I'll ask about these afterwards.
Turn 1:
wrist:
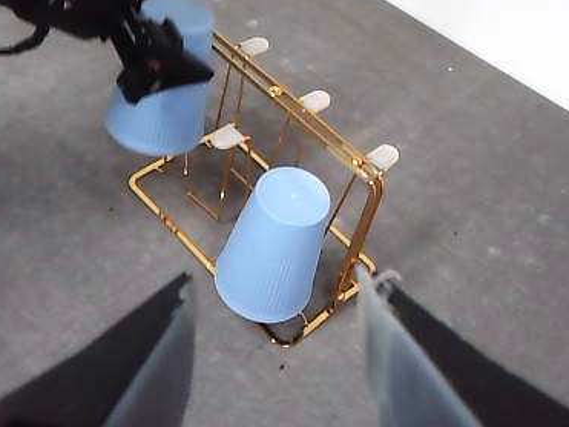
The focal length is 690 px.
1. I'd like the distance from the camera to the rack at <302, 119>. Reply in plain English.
Estimated at 0.521 meters.
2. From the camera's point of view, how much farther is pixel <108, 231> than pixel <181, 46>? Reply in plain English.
Around 0.143 meters deeper.
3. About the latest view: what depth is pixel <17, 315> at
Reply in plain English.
0.560 meters or so.
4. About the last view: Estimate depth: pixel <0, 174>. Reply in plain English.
0.640 meters, roughly.
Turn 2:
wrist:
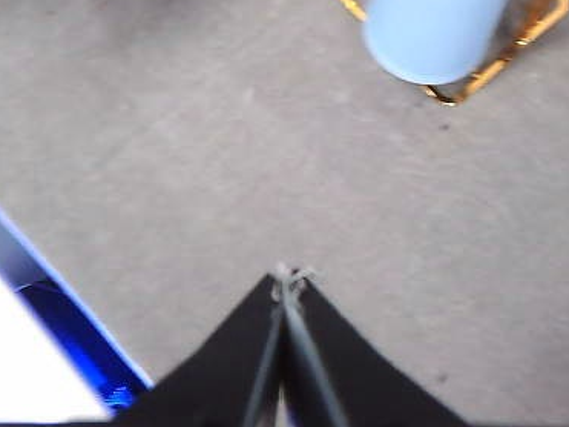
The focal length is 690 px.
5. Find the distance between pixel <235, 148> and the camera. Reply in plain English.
Approximately 0.470 meters.
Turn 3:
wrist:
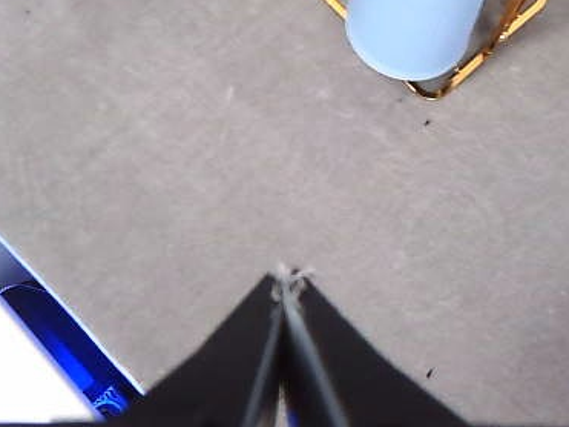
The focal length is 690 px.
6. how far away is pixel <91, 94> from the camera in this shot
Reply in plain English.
0.471 meters or so.
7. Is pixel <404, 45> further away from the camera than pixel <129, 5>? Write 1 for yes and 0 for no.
0
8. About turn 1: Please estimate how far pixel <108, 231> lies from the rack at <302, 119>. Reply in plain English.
The distance is about 0.219 meters.
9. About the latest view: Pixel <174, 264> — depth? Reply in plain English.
Approximately 0.447 meters.
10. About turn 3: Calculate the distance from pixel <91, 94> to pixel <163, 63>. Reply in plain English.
It comes to 0.053 meters.
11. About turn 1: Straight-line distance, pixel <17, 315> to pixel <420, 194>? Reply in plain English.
It's about 0.403 meters.
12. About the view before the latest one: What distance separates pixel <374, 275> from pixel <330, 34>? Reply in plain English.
I get 0.176 meters.
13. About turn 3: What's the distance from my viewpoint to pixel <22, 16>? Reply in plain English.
It's about 0.482 meters away.
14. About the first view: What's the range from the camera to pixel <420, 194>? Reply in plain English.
Its depth is about 0.724 meters.
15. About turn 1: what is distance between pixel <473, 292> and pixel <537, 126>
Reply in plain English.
Around 0.279 meters, point to point.
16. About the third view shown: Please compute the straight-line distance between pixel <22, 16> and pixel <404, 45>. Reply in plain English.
My estimate is 0.272 meters.
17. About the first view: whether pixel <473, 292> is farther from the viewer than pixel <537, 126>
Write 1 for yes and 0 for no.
0
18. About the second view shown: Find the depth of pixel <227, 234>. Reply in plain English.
About 0.456 meters.
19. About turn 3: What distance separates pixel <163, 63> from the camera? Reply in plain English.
Estimated at 0.478 meters.
